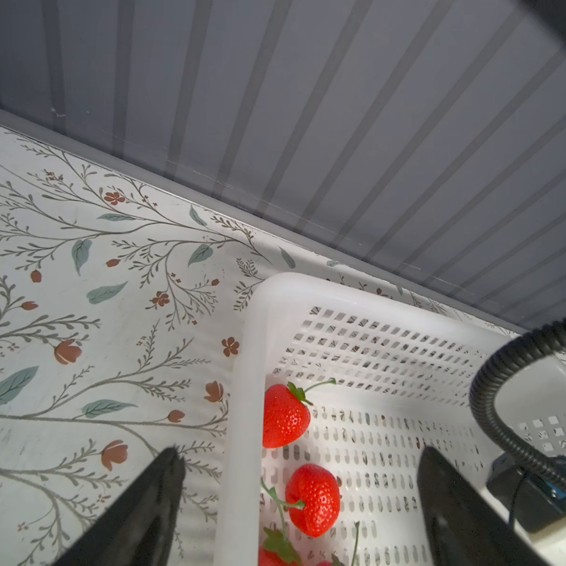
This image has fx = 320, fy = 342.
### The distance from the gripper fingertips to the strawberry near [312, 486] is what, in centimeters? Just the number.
14.1

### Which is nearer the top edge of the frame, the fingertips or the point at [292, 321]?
the point at [292, 321]

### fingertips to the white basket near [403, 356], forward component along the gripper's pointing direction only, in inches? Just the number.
6.2

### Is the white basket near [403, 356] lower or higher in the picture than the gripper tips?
higher

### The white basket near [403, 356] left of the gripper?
no

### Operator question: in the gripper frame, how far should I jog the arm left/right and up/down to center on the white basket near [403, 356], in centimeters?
right: 9.2, down: 9.0

